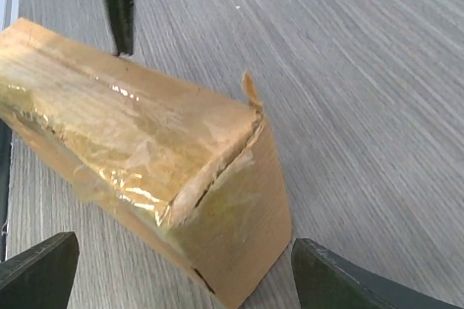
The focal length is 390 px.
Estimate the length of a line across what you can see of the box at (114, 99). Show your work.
True size ~ 18.9 cm
Opposite edges: (15, 24), (291, 233)
Size in pixels = sqrt((291 - 15)**2 + (233 - 24)**2) = 346 px
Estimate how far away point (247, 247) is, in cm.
15.7
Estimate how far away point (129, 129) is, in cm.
13.6
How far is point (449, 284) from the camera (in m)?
0.16
